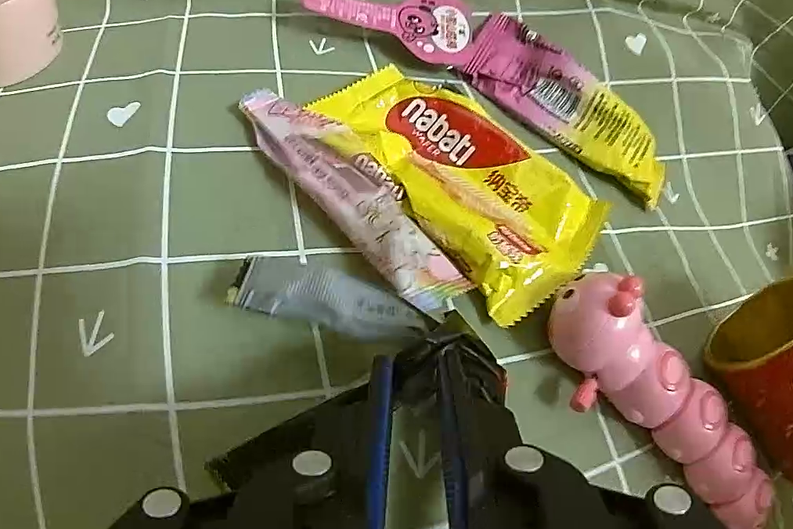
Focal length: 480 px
Give me the depth of the cup.
I'd estimate 0.140 m.
Give me the depth of the pink-white wrapper at x=353, y=210.
I'd estimate 0.165 m.
Give me the depth of the grey wrapper at x=322, y=300.
I'd estimate 0.141 m.
Give me the depth of the yellow wafer pack.
I'd estimate 0.188 m.
Give me the depth of the green checked cloth.
I'd estimate 0.128 m.
Give me the depth of the pink toy caterpillar.
I'd estimate 0.152 m.
